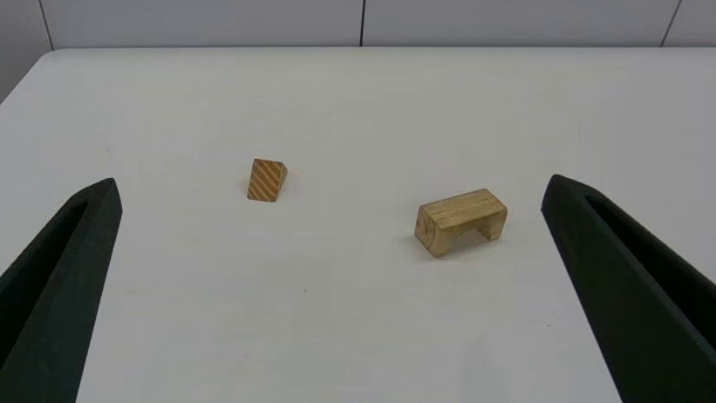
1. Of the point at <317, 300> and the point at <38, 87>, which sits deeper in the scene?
point at <38, 87>
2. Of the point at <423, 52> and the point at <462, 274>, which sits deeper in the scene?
point at <423, 52>
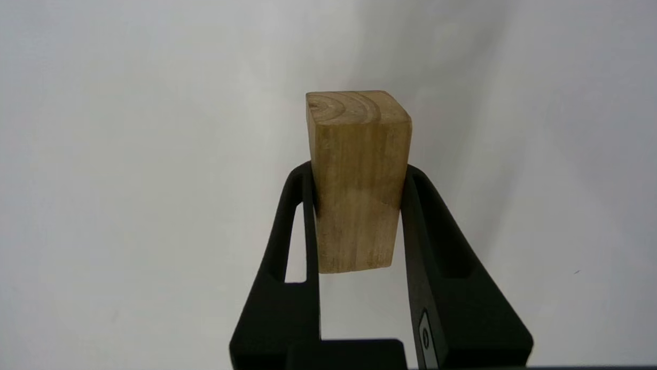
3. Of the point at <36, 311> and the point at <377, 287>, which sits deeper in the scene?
point at <36, 311>
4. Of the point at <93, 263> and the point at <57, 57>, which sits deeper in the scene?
point at <93, 263>
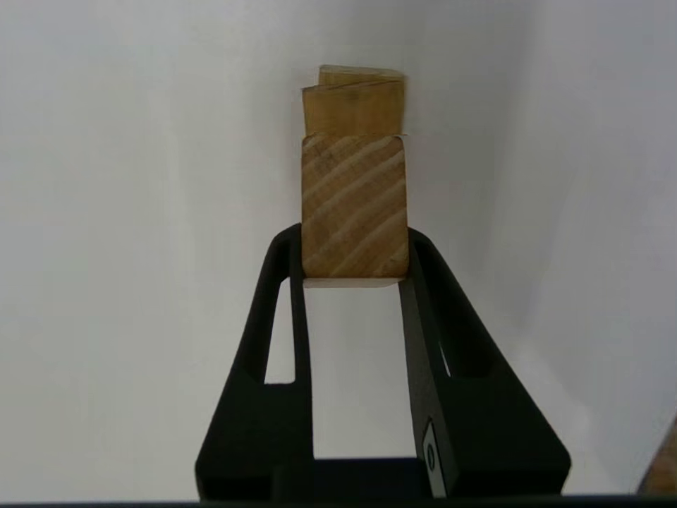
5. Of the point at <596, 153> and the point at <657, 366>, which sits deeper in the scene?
point at <657, 366>
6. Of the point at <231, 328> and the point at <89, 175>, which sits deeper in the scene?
point at <231, 328>
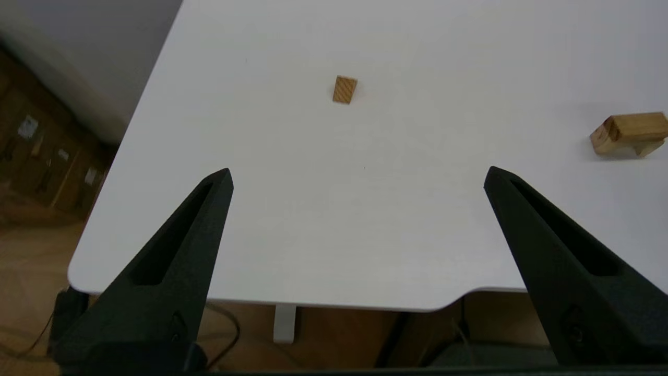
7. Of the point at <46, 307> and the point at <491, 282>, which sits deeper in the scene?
point at <46, 307>
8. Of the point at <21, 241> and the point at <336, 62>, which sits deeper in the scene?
point at <21, 241>
